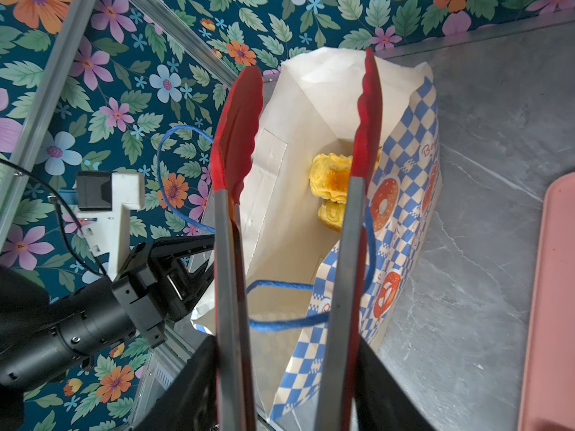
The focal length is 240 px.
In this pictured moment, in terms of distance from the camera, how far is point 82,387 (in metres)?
0.601

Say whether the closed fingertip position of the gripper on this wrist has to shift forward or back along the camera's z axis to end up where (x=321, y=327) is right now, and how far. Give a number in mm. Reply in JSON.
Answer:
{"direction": "forward", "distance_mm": 94}

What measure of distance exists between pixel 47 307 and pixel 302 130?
0.979 feet

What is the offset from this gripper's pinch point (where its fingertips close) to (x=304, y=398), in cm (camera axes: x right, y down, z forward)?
(1.6, 9.1, 10.4)

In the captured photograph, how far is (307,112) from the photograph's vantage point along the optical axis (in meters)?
0.296

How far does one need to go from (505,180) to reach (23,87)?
83.3 cm

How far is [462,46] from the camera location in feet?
1.379

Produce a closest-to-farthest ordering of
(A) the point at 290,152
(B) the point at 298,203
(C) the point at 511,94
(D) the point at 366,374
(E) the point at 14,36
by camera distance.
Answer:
(D) the point at 366,374, (A) the point at 290,152, (B) the point at 298,203, (C) the point at 511,94, (E) the point at 14,36

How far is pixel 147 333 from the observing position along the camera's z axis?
207 millimetres

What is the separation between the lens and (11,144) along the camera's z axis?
0.438 m

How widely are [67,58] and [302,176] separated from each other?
1.702 feet

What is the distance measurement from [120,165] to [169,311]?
0.511 meters

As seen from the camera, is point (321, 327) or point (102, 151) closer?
point (321, 327)

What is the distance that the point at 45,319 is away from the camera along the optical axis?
199 millimetres

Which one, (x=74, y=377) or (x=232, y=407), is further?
(x=74, y=377)

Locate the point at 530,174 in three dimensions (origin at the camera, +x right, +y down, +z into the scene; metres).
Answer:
(0.337, -0.054, 0.340)

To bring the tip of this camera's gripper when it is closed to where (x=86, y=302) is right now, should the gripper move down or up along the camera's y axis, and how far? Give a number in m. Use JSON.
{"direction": "down", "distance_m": 0.024}

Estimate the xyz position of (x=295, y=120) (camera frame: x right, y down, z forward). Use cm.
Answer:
(1.0, -10.7, 28.6)

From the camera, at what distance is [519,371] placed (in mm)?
310

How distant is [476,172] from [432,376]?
0.290m

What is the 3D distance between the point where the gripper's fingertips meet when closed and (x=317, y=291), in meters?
0.098

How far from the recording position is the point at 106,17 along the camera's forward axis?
0.510 m

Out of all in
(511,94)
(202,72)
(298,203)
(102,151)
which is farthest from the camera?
(202,72)

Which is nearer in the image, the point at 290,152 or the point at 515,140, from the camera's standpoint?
the point at 290,152

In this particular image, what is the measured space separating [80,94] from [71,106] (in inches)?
1.20

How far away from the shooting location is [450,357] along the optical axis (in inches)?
13.77

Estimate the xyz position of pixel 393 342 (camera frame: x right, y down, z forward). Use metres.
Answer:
(0.167, 0.187, 0.392)
